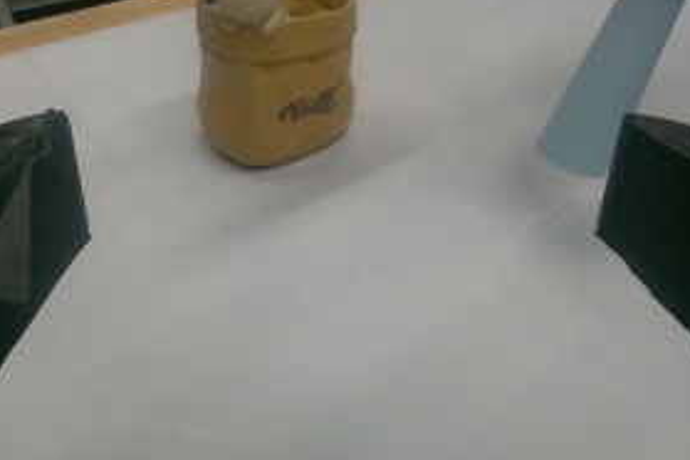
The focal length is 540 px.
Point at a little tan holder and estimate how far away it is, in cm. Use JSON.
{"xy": [278, 92], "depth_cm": 25.0}
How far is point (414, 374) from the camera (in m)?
0.189
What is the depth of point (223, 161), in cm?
28.2
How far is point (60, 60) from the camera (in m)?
0.369
